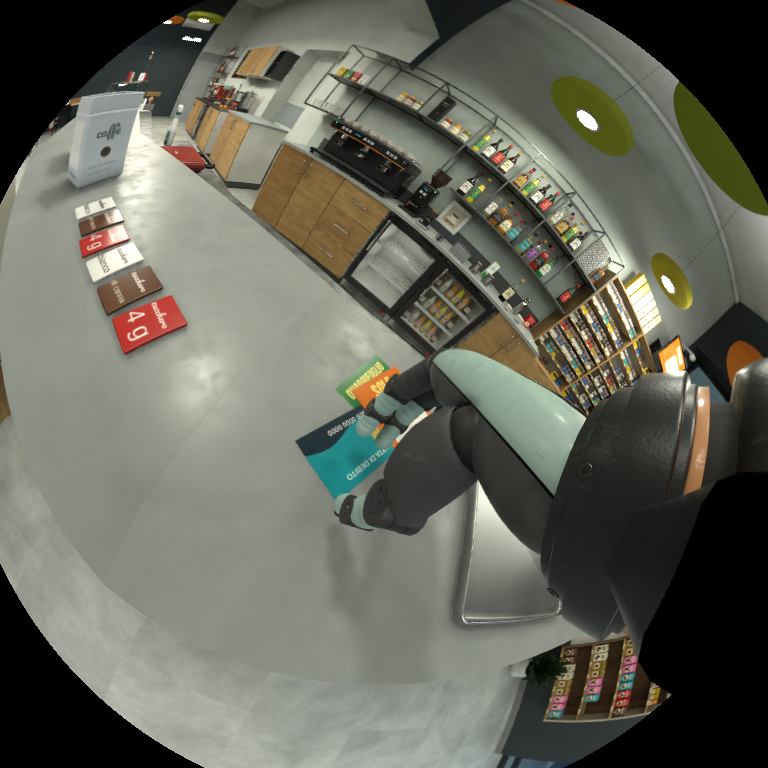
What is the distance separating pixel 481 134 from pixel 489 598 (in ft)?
9.63

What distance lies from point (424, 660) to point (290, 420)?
236mm

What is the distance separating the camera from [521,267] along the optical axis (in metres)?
2.14

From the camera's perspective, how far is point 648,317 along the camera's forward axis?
5.340 feet

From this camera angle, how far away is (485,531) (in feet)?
0.78

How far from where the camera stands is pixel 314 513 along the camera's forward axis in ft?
0.51

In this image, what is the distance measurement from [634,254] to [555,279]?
1.07m

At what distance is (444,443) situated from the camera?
74mm

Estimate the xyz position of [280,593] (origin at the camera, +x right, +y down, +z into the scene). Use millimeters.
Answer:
(-63, 128, 110)

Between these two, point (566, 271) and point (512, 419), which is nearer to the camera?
point (512, 419)

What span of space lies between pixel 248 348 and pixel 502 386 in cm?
19.1

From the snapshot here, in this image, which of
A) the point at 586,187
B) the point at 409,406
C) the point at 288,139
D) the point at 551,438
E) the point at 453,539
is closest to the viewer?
the point at 551,438

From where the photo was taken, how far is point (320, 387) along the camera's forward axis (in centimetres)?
21.6

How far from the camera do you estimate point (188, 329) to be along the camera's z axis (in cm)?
16.0

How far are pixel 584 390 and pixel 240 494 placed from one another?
3.68 m

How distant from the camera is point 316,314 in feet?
0.85

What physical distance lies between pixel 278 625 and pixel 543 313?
3003mm

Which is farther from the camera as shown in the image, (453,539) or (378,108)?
(378,108)

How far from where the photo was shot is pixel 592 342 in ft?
6.78

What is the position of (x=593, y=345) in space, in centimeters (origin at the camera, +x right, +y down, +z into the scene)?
(226.3, -41.6, 208.7)

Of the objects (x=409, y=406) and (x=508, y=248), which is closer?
(x=409, y=406)

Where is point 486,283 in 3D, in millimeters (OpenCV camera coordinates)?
(886, -869, 1970)

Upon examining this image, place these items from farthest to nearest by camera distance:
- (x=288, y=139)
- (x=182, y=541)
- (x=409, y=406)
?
(x=288, y=139)
(x=409, y=406)
(x=182, y=541)
